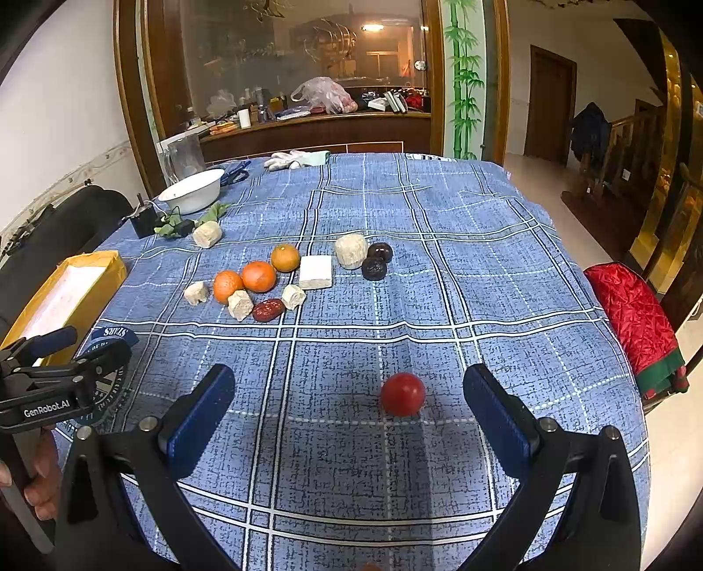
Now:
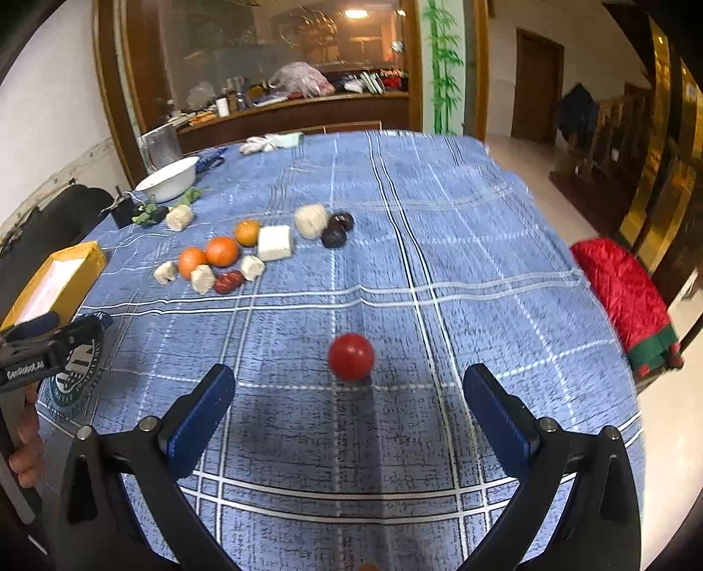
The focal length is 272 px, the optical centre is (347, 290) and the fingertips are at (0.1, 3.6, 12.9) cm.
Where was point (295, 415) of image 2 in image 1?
[347, 449]
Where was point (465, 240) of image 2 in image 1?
[498, 275]
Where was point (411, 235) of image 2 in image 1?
[448, 269]
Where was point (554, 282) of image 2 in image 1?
[579, 320]
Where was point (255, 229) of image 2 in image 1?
[293, 255]
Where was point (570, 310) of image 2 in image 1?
[593, 347]
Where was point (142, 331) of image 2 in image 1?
[173, 354]
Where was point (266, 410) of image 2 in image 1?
[318, 444]
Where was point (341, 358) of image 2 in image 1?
[395, 396]
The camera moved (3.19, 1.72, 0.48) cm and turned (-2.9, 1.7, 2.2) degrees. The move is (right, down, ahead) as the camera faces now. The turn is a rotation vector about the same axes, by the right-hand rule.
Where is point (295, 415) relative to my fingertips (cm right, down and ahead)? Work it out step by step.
Same point in image 1: (347, 449)
Lens distortion: too large to triangulate
Depth: about 15.5 cm
Right of the camera: about -3.3 cm
Down from the camera: about 7.8 cm
Offset = (right, down, depth) - fingertips = (-3.3, 7.8, 15.5) - (0.1, 3.6, 12.9) = (-3.4, 4.2, 2.6) cm
Between the fingers? no
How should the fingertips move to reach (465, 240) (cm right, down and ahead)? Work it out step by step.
Same point in image 1: (498, 275)
Lens distortion: too large to triangulate
Depth: about 26.4 cm
Right of the camera: about 12.5 cm
Down from the camera: about -5.3 cm
Offset = (right, down, depth) - fingertips = (12.5, -5.3, 26.4) - (0.1, 3.6, 12.9) = (12.4, -8.9, 13.5) cm
Between the fingers? no
